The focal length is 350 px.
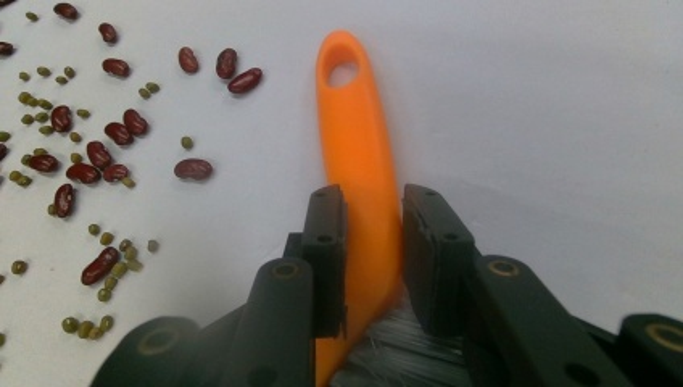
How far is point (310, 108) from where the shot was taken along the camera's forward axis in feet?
0.474

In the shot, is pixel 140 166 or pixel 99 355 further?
pixel 140 166

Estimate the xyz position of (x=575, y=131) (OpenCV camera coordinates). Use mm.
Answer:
(83, -22, 122)

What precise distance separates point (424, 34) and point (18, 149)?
7.67 inches

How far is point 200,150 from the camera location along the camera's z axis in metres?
0.146

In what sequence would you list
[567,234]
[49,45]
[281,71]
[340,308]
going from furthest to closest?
[49,45] > [281,71] > [567,234] > [340,308]

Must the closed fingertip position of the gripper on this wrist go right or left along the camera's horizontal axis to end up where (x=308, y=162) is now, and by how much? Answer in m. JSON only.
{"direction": "left", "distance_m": 0.021}

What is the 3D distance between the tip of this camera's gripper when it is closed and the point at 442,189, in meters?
0.030

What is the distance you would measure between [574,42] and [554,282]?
3.73 inches

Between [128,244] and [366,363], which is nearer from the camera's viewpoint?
[366,363]

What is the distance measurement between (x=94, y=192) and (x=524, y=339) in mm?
164

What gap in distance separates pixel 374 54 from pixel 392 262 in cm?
9.8

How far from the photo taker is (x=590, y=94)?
0.413 ft

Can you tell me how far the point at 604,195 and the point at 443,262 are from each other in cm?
7.6

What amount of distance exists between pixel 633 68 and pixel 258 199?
14.6 centimetres

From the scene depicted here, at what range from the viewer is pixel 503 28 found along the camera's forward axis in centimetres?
14.3

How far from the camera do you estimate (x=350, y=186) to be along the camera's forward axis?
9.7cm

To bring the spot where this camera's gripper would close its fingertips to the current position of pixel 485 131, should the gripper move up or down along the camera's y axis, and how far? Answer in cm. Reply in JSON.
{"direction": "up", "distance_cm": 3.1}

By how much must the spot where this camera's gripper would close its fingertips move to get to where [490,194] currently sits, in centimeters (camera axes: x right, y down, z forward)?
(4.2, -0.8, 0.6)

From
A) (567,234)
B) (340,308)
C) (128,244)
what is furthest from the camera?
(128,244)

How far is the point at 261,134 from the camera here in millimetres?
144

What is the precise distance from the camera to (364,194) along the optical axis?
0.095 metres

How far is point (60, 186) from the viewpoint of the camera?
152mm

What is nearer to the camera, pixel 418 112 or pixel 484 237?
pixel 484 237

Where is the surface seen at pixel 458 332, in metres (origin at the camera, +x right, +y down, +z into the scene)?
(0.026, 0.031, 0.077)

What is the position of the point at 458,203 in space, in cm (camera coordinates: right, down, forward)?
(4.0, 0.3, 11.9)

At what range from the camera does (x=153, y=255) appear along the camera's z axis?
5.17 inches
